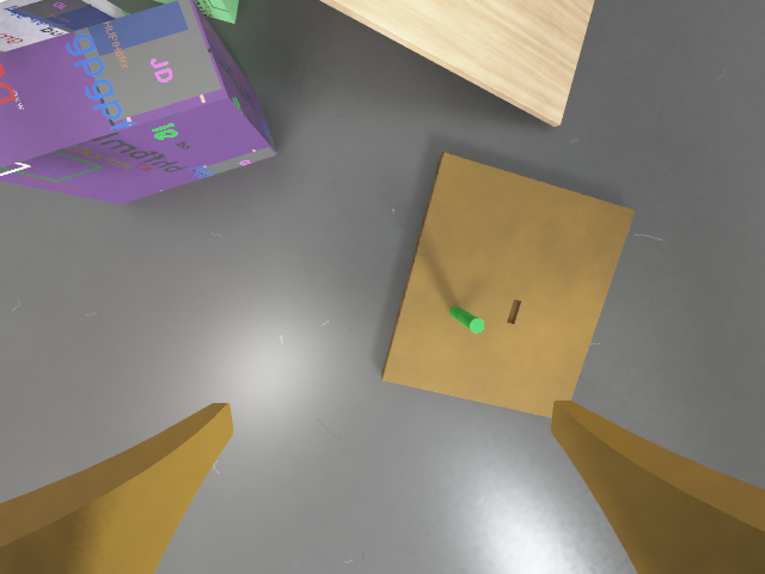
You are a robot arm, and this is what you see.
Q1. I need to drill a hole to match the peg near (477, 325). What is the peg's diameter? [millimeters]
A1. 8mm

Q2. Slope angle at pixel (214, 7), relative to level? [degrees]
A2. 90°

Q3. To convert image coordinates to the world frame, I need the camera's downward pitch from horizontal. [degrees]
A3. 82°

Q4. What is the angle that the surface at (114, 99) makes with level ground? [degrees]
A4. 0°

